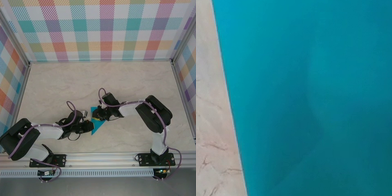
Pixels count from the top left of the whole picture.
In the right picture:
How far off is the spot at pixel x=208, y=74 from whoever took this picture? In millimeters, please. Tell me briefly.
Maybe 93 millimetres.

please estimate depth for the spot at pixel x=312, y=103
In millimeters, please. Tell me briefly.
I'd say 66 millimetres.

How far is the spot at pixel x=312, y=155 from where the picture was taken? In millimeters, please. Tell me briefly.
The spot at pixel x=312, y=155 sits about 70 millimetres away.

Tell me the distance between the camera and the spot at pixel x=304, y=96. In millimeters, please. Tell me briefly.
I'd estimate 67 millimetres.

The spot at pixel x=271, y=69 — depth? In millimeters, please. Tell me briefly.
72 millimetres.

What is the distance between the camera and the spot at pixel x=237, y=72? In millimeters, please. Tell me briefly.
The camera is 80 millimetres from the spot at pixel x=237, y=72.

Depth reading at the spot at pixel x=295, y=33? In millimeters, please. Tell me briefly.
65 millimetres or so.

